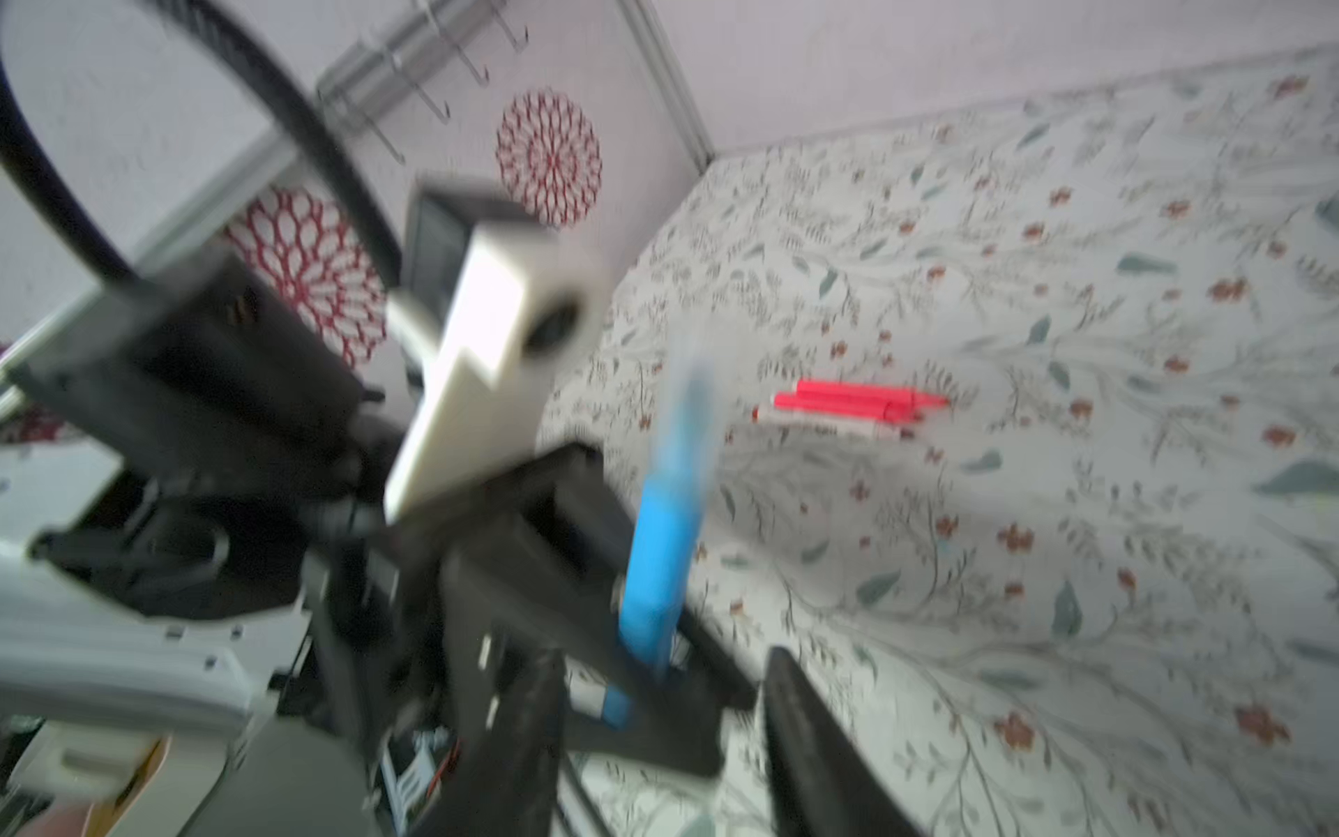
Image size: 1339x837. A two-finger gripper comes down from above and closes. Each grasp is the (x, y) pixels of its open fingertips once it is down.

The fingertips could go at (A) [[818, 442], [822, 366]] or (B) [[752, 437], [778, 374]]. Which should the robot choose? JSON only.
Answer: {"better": "A", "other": "off_balance"}

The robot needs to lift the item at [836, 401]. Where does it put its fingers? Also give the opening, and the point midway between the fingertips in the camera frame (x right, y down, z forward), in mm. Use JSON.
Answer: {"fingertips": [[835, 437], [848, 377]], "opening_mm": 55, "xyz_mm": [146, 0, 385]}

